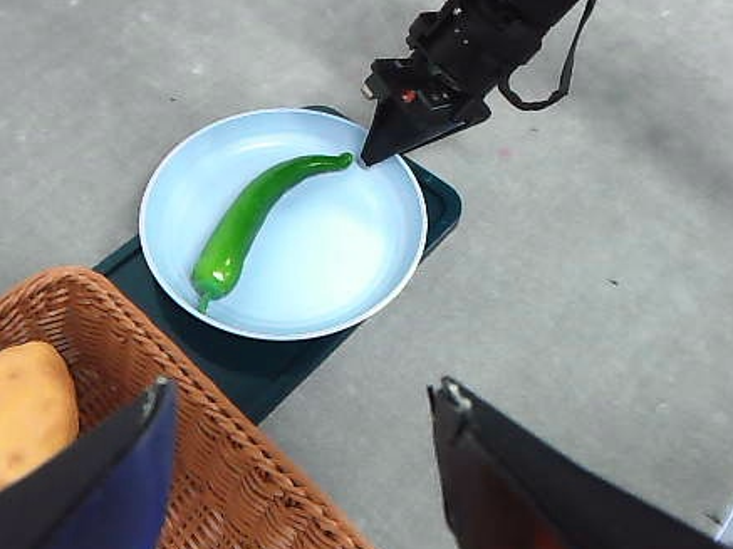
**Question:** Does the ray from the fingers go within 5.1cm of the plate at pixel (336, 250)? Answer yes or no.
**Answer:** no

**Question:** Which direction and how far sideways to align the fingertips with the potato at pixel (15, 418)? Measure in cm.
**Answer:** left: 15.3cm

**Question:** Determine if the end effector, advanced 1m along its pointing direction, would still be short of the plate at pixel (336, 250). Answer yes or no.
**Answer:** no

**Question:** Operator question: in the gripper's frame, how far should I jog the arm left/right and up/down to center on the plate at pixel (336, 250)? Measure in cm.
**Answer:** right: 2.2cm, down: 11.9cm

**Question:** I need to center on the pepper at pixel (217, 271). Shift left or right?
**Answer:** left

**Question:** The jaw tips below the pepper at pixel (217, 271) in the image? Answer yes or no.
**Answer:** yes

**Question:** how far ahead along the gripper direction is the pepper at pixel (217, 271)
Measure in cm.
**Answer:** 35.5cm

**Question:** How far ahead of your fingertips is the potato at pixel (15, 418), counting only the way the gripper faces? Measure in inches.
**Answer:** 9.1in

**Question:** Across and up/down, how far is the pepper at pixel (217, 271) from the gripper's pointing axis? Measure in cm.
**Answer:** left: 5.9cm, down: 11.8cm

